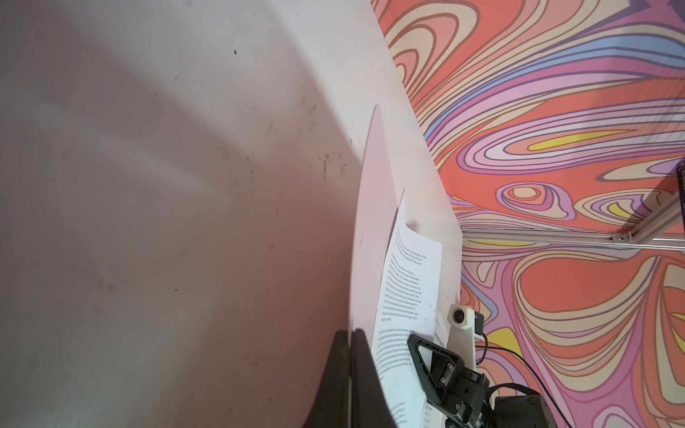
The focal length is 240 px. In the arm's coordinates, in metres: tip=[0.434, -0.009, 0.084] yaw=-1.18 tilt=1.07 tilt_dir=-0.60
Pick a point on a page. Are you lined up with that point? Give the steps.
Page: at (407, 297)
Where the gripper would land, going straight down: (233, 311)
Gap right in the image ≈ 0.246 m
Gap up in the image ≈ -0.052 m (measured in the arm's xy plane; from this camera angle, the point appears above the landing spot)
Image right, in the arm's axes = (cos(yaw), sin(yaw)) = (cos(-1.18), sin(-1.18)) = (0.381, -0.925)
Image up, in the arm's axes = (-sin(yaw), cos(yaw)) = (0.925, 0.381)
Move = gap right × image right + gap up × image up = 0.246 × (0.381, -0.925) + (-0.052) × (0.925, 0.381) = (0.046, -0.247) m
Goal = tip + move = (0.434, -0.009) + (0.046, -0.247) = (0.480, -0.256) m
Distance to move = √(0.046² + (-0.247)²) = 0.251 m
Lined up (within 0.02 m)? 0.251 ≥ 0.02, so no
